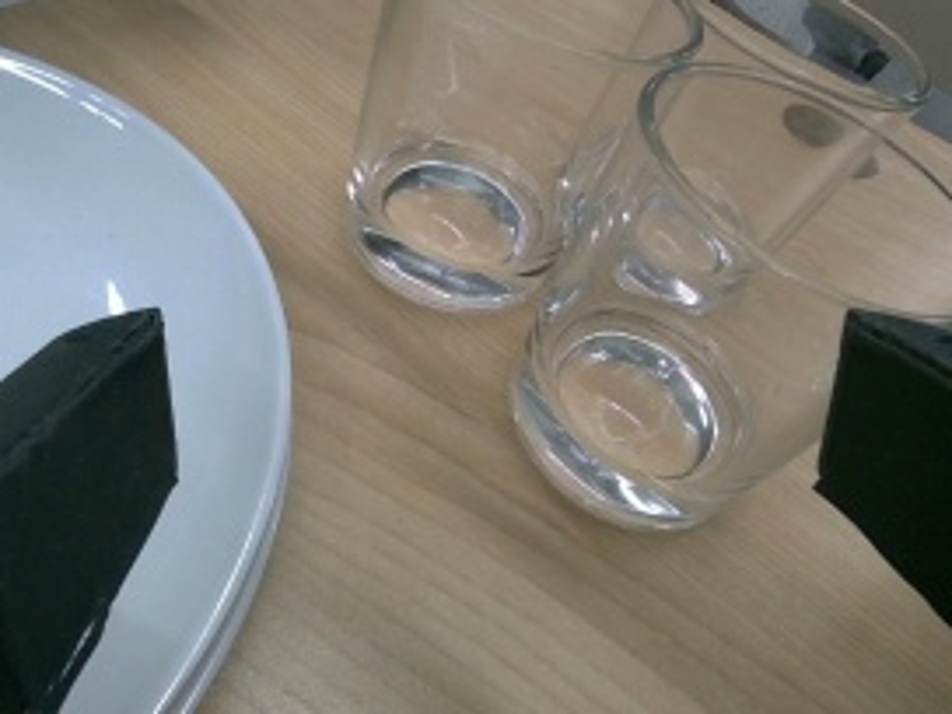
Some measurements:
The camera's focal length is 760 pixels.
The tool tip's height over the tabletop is 0.070 m.
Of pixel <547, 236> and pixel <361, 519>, pixel <361, 519> is lower.
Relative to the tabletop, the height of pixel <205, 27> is 0.000 m.
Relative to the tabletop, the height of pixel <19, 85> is 0.022 m.
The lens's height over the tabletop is 0.151 m.
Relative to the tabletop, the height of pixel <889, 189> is 0.077 m.
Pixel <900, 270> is 0.068 m above the tabletop.
